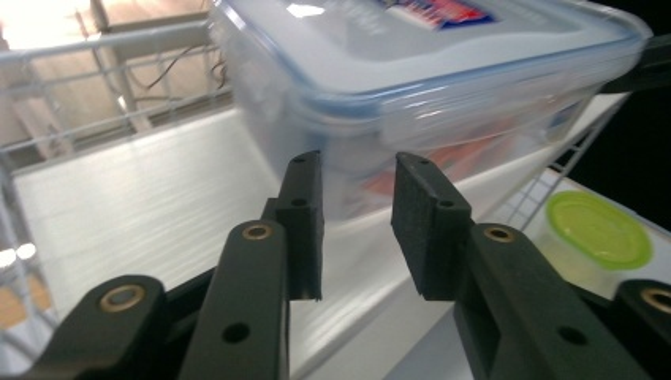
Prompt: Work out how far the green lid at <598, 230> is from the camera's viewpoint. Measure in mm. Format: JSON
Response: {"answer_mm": 366}

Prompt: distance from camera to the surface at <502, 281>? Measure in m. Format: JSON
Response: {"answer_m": 0.061}

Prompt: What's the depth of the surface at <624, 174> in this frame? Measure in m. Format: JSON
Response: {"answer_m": 0.566}

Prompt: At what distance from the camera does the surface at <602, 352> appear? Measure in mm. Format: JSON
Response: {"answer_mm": 47}

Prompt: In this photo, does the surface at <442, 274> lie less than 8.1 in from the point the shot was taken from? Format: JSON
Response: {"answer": true}

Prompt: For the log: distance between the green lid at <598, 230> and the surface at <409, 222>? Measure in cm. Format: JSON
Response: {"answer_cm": 37.8}

